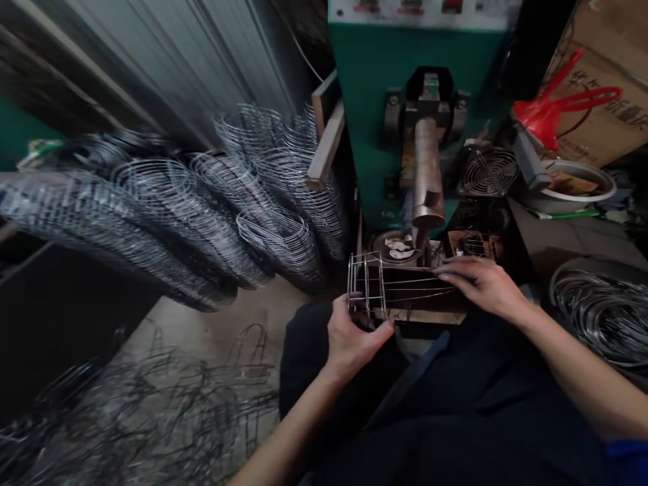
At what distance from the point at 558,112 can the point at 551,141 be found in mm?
80

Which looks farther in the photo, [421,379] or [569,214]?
[569,214]

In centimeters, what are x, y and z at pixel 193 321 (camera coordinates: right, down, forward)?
(-51.1, 43.2, 117.3)

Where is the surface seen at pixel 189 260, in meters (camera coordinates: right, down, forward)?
(-0.435, 0.078, 0.966)

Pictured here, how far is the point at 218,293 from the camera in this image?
113.5 centimetres

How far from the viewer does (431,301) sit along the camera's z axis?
953 mm

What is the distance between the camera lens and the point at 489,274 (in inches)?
9.59

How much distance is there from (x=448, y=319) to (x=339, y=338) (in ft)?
2.075

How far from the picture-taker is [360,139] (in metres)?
0.532

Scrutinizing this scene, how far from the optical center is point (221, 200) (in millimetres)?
729

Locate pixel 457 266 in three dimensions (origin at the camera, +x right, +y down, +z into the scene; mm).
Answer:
(185, 45, 277)

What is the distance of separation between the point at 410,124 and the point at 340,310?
1.490 feet

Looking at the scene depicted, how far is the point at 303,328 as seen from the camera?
46.1 cm

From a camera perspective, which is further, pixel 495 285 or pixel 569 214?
pixel 569 214

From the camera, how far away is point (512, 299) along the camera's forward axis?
0.751ft

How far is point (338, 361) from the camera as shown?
308 mm

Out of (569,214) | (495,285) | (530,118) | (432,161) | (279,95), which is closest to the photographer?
(495,285)

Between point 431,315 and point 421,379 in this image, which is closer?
point 421,379

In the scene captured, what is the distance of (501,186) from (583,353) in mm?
481

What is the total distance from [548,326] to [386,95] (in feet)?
1.884

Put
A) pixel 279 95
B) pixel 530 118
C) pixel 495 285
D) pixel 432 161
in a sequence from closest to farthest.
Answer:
pixel 495 285 → pixel 432 161 → pixel 530 118 → pixel 279 95

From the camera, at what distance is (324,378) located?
1.011 feet

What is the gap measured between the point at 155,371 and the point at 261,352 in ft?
0.972
